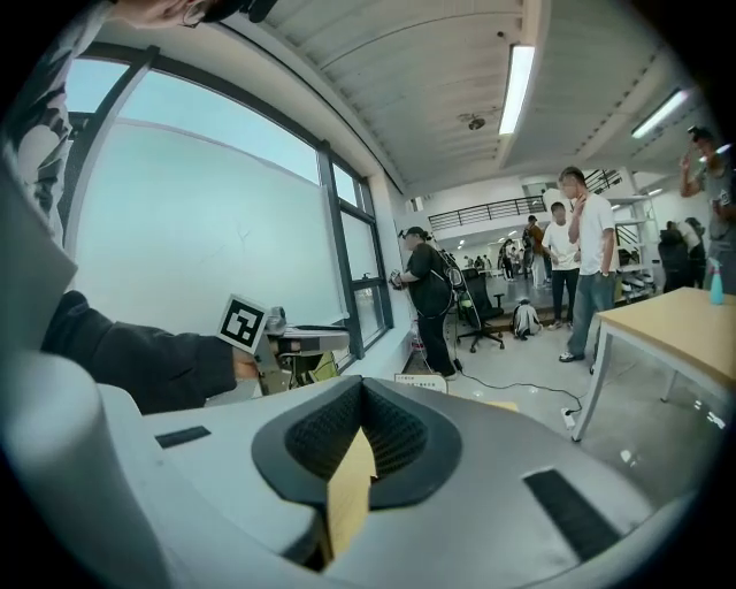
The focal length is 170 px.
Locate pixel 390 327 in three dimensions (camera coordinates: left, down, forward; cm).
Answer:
(-35.2, 44.5, 228.5)

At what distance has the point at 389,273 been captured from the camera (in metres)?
2.244

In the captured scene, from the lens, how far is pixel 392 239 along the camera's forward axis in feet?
7.143

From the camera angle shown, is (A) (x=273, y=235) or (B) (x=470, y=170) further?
(B) (x=470, y=170)

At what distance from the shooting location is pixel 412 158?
2239 mm

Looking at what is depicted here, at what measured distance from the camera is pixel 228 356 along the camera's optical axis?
0.676 ft

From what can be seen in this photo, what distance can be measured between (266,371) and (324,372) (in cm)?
71.5

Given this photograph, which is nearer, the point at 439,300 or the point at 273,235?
the point at 273,235

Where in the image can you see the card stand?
(421, 382)

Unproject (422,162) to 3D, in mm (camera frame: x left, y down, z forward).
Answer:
(-951, -2136, 2354)

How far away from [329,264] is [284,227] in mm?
494

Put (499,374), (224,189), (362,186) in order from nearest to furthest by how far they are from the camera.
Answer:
(224,189), (499,374), (362,186)

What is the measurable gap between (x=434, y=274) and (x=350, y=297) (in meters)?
0.763

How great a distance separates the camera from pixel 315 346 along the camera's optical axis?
0.826ft

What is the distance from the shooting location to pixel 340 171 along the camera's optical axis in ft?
6.146

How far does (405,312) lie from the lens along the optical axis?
2.202m

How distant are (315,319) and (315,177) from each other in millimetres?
1327

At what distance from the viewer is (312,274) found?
1.256m
